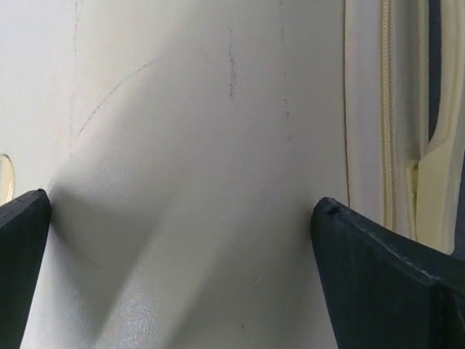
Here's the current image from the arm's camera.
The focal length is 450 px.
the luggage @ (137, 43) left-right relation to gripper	left
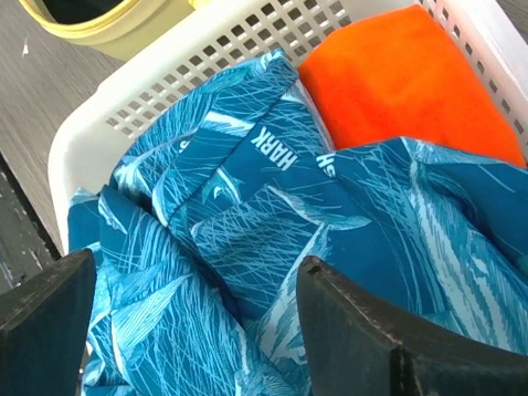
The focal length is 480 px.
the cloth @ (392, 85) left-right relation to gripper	right
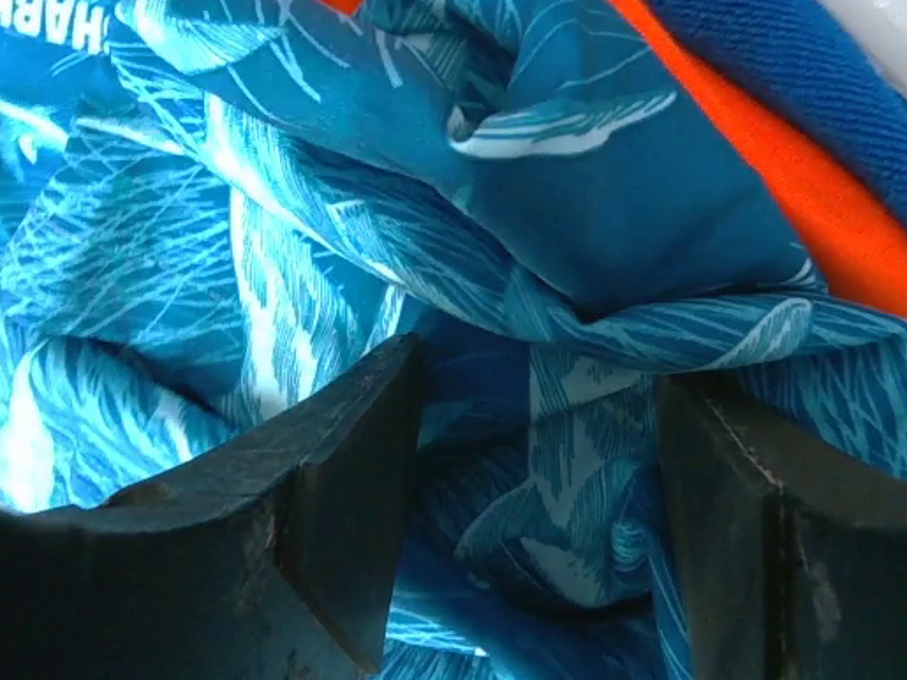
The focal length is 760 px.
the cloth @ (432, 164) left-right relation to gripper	left
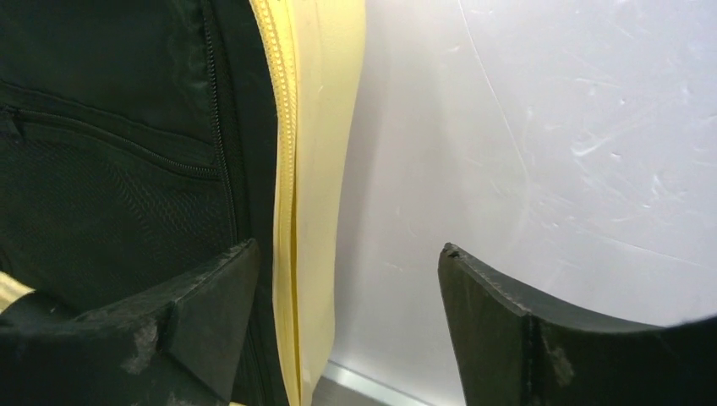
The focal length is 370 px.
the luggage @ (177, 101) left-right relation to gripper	left
